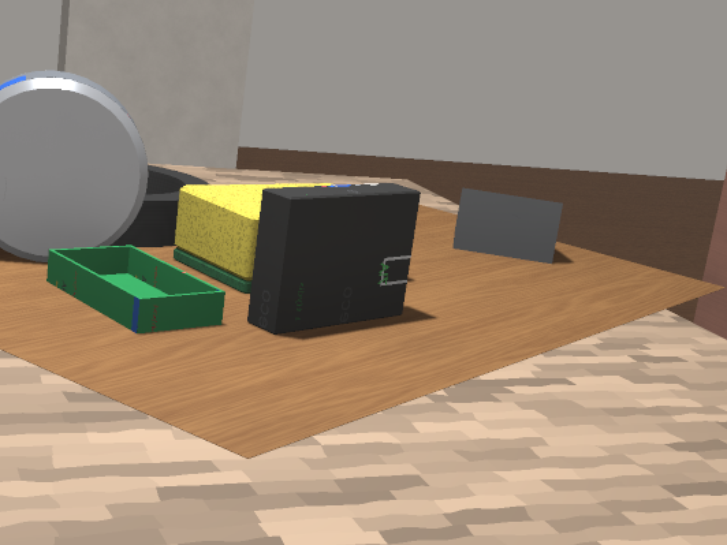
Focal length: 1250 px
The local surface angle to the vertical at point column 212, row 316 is 0°.
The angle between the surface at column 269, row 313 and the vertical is 1°.
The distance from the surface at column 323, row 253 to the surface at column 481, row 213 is 8.5 inches.
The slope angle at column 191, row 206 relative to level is 90°.
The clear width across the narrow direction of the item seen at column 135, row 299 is 1.5 inches.
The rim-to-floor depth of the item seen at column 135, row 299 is 0.5 inches.
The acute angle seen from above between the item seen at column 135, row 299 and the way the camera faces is 43°.
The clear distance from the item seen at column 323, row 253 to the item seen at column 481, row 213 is 6.0 inches.
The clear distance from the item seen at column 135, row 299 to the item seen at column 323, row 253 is 0.5 inches.
